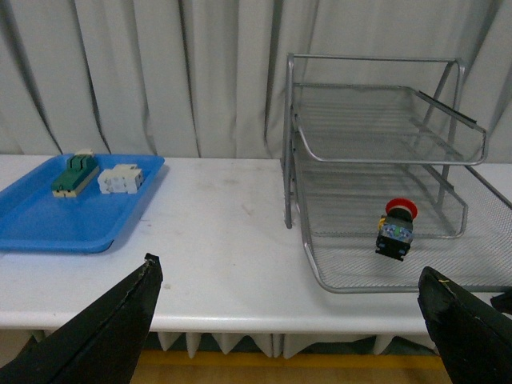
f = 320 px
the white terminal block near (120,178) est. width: 8.4 centimeters
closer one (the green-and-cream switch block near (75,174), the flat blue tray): The flat blue tray
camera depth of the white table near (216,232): 53.5 centimeters
